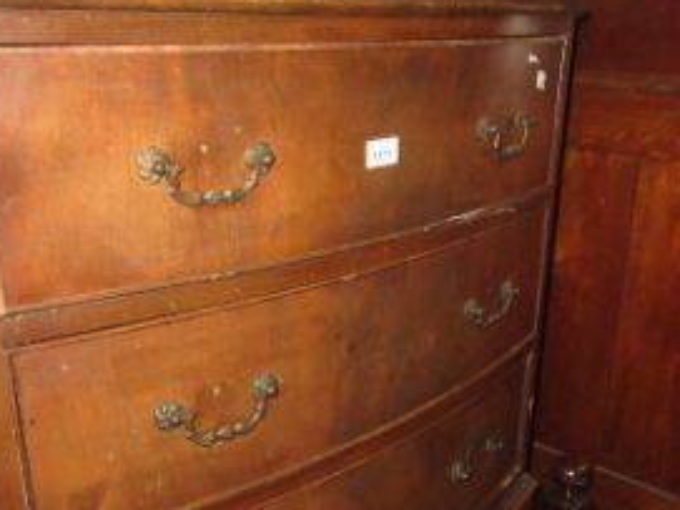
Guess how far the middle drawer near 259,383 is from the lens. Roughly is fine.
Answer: about 43 inches
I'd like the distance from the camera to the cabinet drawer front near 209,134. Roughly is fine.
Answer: about 39 inches
